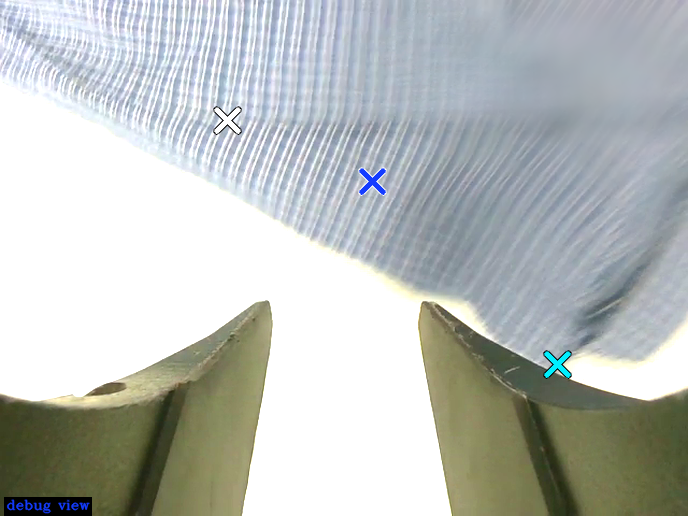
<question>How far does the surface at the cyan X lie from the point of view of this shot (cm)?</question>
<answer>about 24.9 cm</answer>
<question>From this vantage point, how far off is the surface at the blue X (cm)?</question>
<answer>about 24.5 cm</answer>
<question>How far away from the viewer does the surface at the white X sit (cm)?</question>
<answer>about 25.2 cm</answer>
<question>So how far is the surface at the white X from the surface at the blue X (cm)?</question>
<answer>about 9.5 cm</answer>
